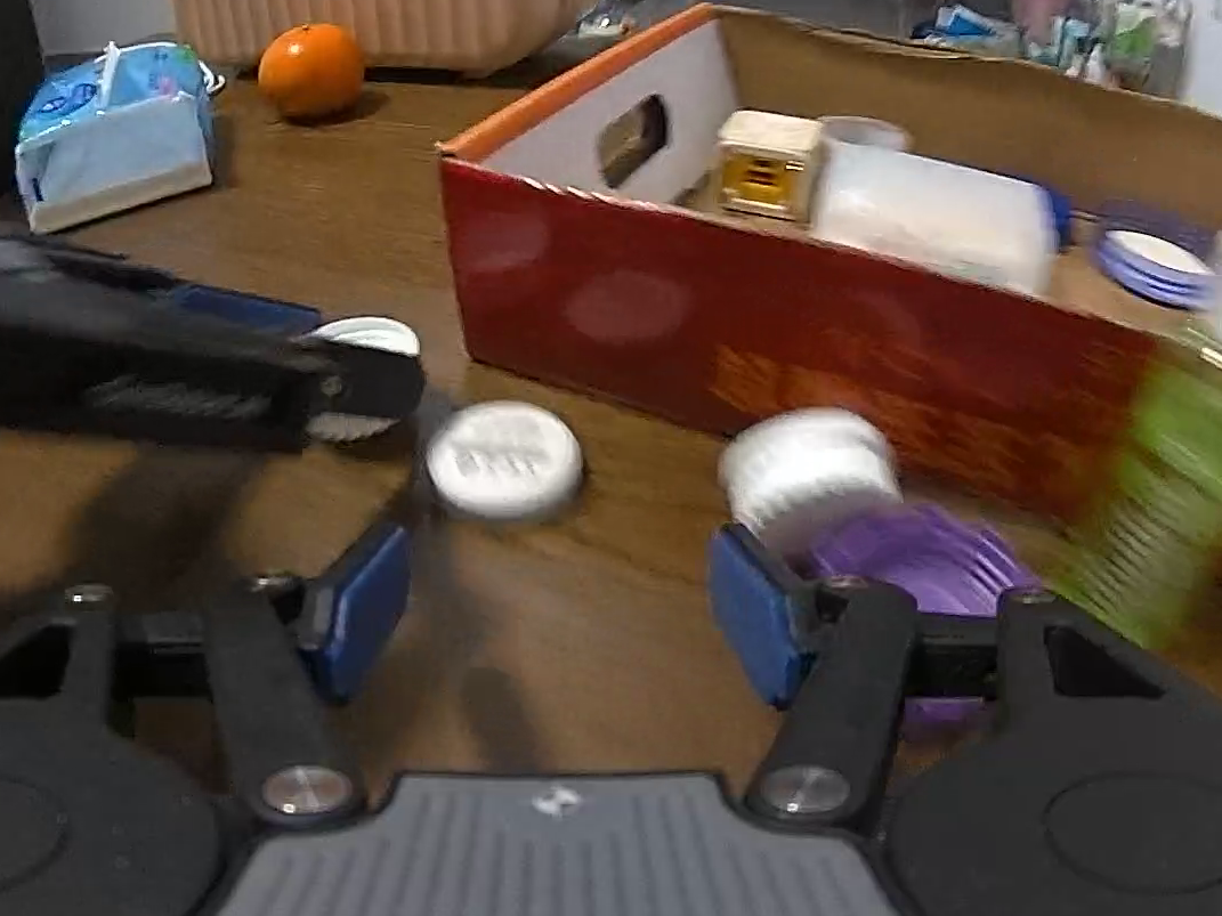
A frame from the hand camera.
Suppose a cable pulls the green spray bottle seen at (1220, 400) and the white lid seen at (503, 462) toward the lens at the same speed. Does the white lid arrive first? Format: JSON Answer: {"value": "no"}
Which direction, left or right from the camera's perspective, does the green spray bottle seen at (1220, 400) travel if someone pushes it directly away from the white lid? Format: JSON Answer: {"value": "right"}
